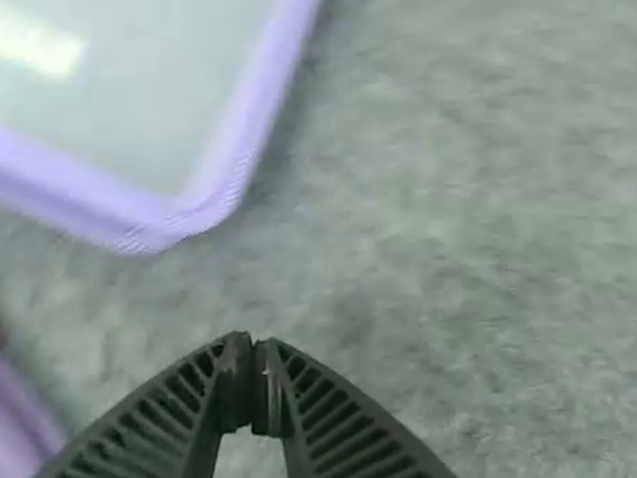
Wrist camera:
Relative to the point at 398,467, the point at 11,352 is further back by 97 millimetres.
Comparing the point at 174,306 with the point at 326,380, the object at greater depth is the point at 174,306.
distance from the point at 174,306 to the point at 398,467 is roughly 127 millimetres
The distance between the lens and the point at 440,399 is 216 millimetres.
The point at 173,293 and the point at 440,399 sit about 98 millimetres from each other.
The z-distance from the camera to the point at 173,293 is 205 millimetres.
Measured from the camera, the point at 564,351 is 232 millimetres away.
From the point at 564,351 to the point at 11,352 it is 189 millimetres.
